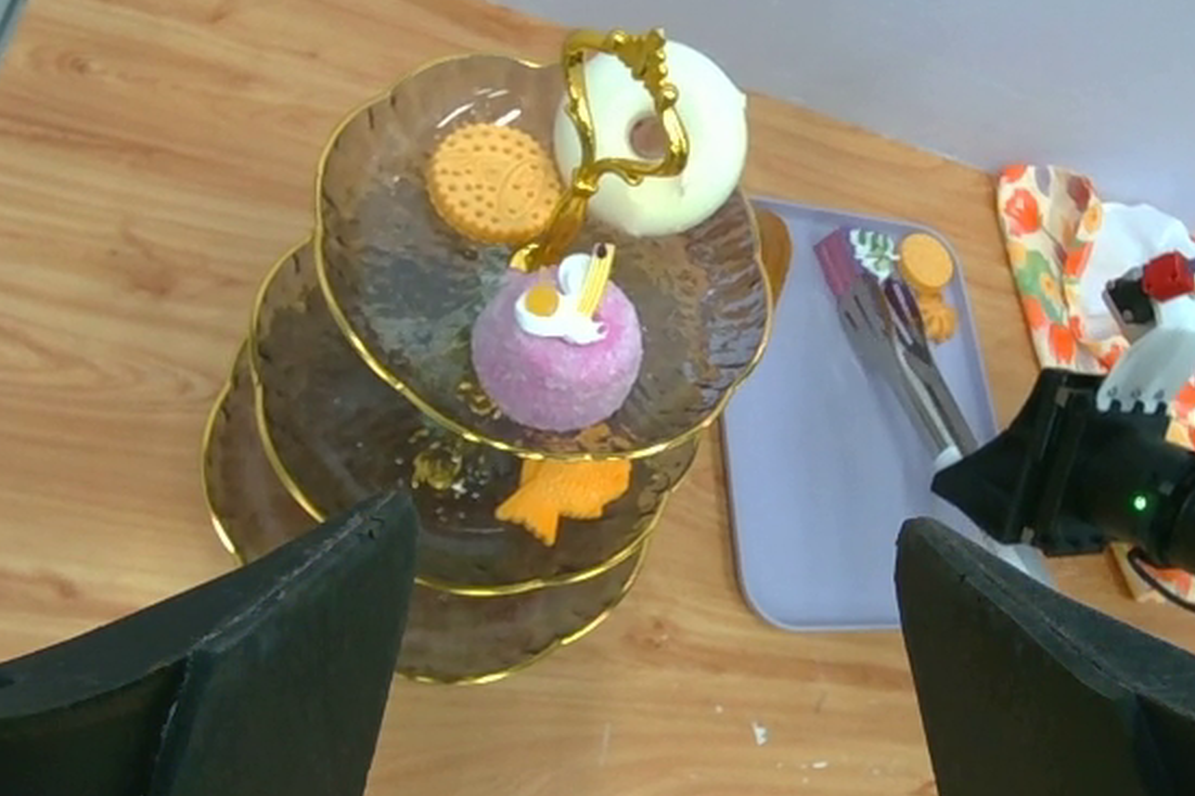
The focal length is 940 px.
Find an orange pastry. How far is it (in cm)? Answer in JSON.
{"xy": [569, 486], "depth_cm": 41.0}
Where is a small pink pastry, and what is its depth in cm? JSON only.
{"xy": [556, 356], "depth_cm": 29.1}
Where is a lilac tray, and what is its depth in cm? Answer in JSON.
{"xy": [829, 454], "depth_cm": 62.5}
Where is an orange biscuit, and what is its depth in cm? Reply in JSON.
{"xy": [491, 176], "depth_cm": 32.9}
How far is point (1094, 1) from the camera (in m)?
0.636
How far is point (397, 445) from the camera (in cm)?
39.1
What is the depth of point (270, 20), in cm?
59.1
